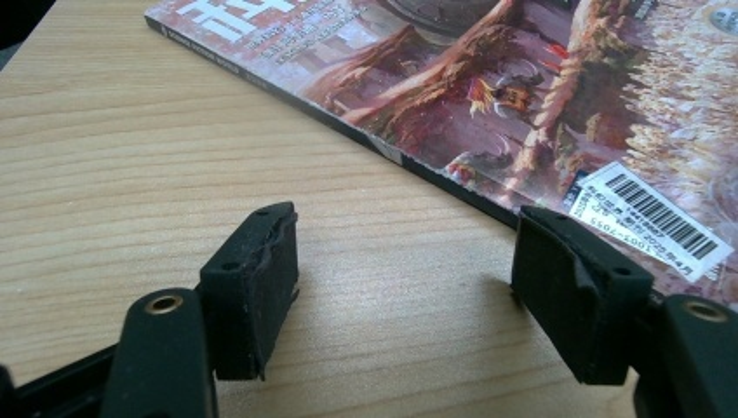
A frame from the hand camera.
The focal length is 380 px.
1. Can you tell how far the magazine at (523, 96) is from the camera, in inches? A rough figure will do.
6 inches.
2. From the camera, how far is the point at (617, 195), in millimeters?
122 millimeters.
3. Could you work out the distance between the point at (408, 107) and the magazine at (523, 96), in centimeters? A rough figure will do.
5 centimeters.
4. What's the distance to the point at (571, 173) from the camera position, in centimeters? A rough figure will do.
13 centimeters.
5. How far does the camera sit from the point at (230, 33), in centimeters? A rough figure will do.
17 centimeters.
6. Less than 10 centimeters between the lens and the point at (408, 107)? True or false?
False.
